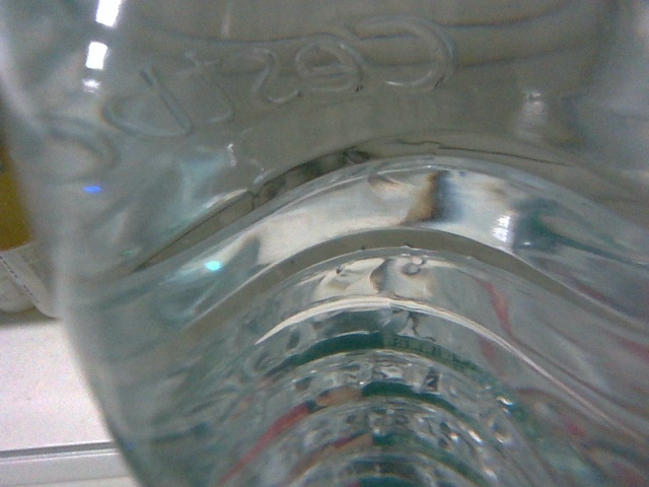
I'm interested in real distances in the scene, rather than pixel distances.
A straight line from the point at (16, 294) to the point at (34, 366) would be 0.091 m long.
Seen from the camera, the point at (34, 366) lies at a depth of 0.389 m.
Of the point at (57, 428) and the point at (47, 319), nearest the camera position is the point at (57, 428).
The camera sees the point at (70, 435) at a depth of 0.324 m.
